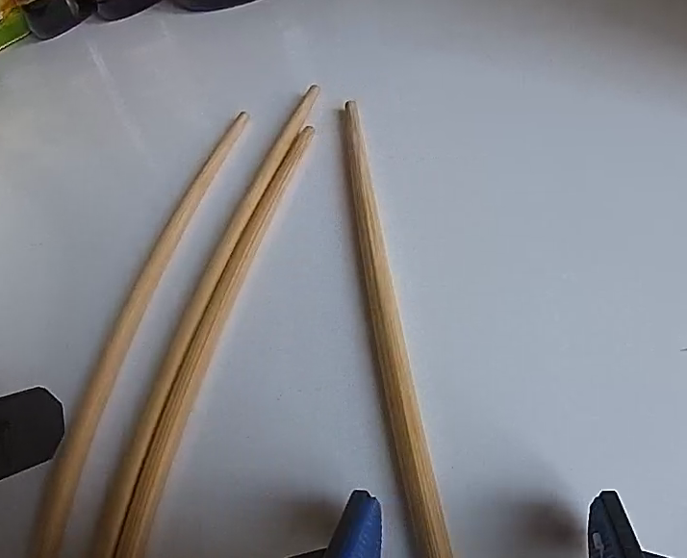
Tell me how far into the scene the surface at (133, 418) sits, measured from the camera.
roughly 15.9cm
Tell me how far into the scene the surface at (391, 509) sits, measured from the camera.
roughly 12.7cm
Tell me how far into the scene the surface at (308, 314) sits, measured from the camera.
roughly 16.5cm
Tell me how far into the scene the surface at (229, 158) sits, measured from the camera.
roughly 21.8cm
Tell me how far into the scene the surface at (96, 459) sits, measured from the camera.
roughly 15.4cm
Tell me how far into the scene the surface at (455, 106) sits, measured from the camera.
roughly 20.7cm
